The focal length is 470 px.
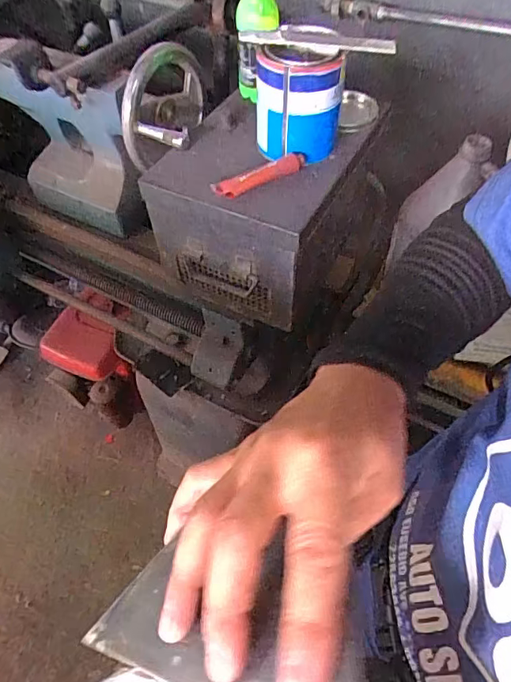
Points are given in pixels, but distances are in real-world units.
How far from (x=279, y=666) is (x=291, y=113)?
0.544 meters

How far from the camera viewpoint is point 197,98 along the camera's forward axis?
0.769m

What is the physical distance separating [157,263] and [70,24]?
0.640 m

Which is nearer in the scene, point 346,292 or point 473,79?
point 346,292

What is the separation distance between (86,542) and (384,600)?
115.1 cm

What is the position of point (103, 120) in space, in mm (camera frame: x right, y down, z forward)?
(-240, -347, 738)

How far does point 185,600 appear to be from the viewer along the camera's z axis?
203 millimetres

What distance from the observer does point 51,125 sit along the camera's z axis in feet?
2.680

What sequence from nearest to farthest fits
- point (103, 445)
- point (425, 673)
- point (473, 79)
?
1. point (425, 673)
2. point (473, 79)
3. point (103, 445)

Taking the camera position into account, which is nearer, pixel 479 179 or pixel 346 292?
pixel 479 179

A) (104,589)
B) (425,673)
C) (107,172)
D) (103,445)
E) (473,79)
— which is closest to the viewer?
(425,673)

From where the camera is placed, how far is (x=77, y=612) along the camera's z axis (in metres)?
1.195

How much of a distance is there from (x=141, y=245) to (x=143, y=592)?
2.293ft

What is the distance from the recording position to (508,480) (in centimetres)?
23.1

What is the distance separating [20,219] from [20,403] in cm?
92.9

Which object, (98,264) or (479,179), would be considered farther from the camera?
(98,264)

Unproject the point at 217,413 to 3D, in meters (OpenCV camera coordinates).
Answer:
(-0.077, 0.144, 0.935)

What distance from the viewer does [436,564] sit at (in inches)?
11.06

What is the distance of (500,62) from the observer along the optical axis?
1.022m

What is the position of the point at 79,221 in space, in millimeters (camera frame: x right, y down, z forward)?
(-328, -224, 874)

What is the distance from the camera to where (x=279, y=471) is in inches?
8.13

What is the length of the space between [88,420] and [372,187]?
110.4 cm

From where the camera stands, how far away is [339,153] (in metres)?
0.618
